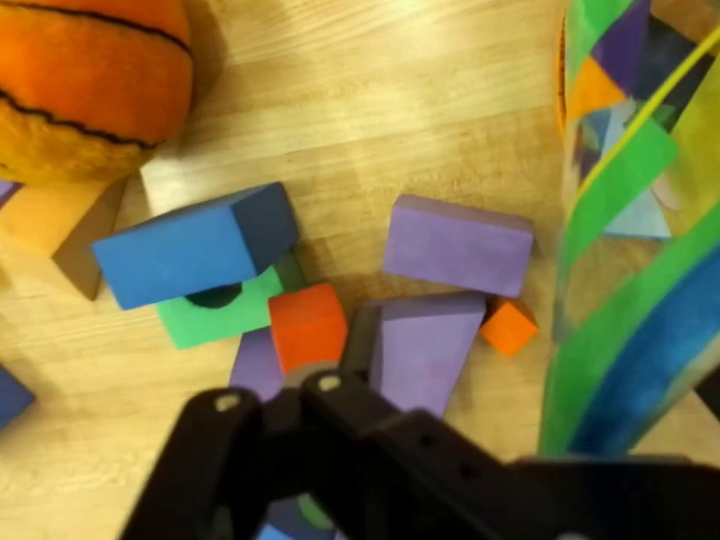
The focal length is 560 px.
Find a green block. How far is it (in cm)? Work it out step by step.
Pixel: (194, 323)
Opposite edges: (167, 332), (304, 280)
Span in the image = √((304 − 167)² + (332 − 280)²) = 147 px
Physical span ≈ 8.1 cm
Depth = focal length × physical span ÷ span in the image = 560 × 8.1 ÷ 147 = 30.9 cm
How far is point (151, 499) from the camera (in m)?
0.083
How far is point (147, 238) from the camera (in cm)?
25.9
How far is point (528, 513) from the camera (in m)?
0.072
